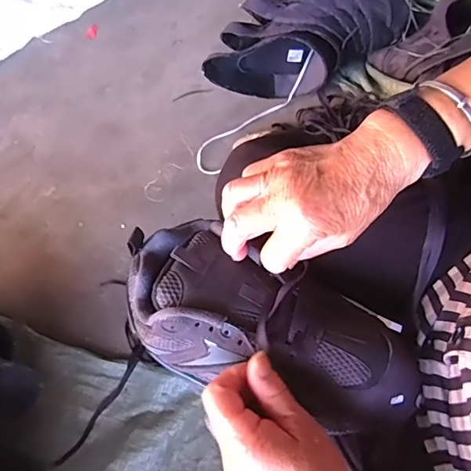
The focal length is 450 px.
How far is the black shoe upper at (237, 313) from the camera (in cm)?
36.0
